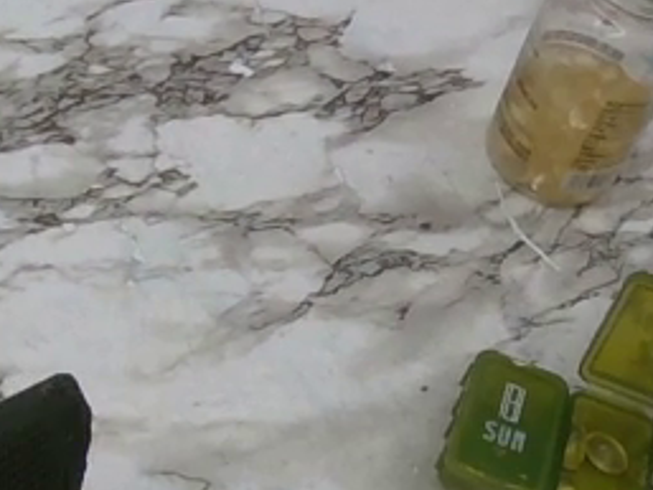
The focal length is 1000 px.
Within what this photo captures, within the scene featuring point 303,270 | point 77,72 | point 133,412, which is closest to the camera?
point 133,412

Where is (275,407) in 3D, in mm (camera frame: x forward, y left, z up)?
(286, 14, -46)

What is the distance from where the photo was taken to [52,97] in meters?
0.341

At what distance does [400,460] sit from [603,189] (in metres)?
0.129

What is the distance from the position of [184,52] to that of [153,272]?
9.7 cm

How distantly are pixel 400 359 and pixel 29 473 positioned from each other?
183 millimetres

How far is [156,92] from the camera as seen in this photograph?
0.350 meters

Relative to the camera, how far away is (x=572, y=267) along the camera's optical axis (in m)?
0.334

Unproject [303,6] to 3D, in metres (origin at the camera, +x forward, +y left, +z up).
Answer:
(0.389, 0.008, 0.092)

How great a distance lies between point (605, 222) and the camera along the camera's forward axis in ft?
1.145

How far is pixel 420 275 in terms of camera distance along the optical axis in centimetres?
32.2

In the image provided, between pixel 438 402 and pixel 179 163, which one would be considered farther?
pixel 179 163

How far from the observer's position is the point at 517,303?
321 millimetres

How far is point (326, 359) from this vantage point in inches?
11.72

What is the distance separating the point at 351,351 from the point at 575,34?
0.388 ft

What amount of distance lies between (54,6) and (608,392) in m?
0.234

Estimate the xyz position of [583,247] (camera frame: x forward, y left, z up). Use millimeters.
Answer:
(341, -90, -1)

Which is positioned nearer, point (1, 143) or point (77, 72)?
point (1, 143)

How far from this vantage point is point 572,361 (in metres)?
0.311

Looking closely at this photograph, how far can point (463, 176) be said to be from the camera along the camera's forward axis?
351 mm

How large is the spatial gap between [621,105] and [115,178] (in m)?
0.162

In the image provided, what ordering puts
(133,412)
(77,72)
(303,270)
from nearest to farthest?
(133,412)
(303,270)
(77,72)

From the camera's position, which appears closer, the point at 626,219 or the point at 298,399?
the point at 298,399
